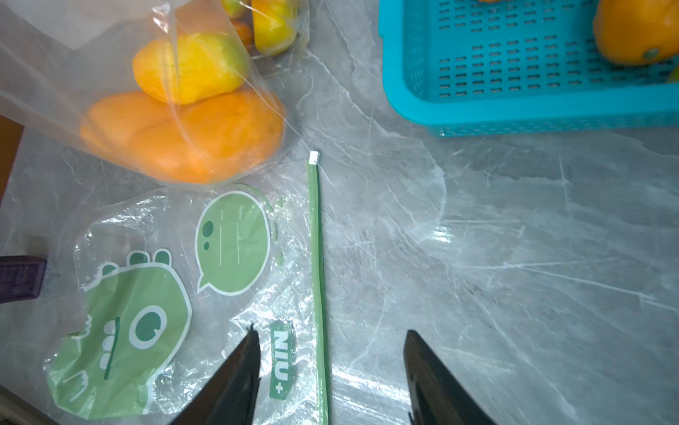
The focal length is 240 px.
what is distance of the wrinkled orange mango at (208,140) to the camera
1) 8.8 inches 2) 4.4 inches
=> 1)
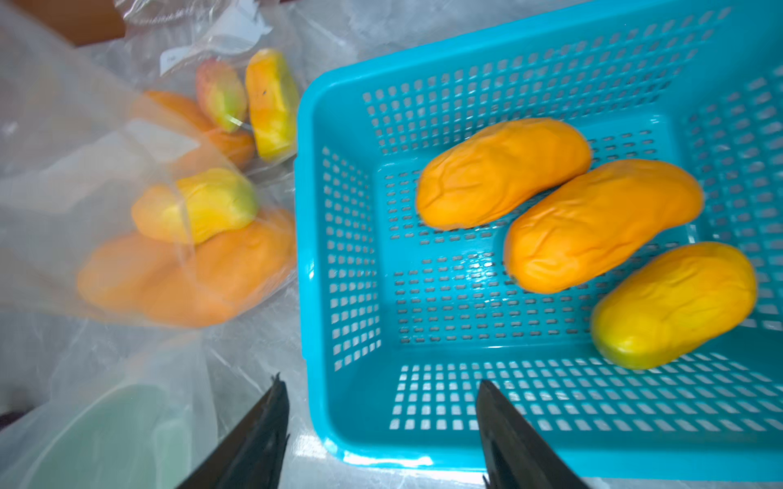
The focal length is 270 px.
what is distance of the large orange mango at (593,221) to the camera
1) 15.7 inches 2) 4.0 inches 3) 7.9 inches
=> 3)
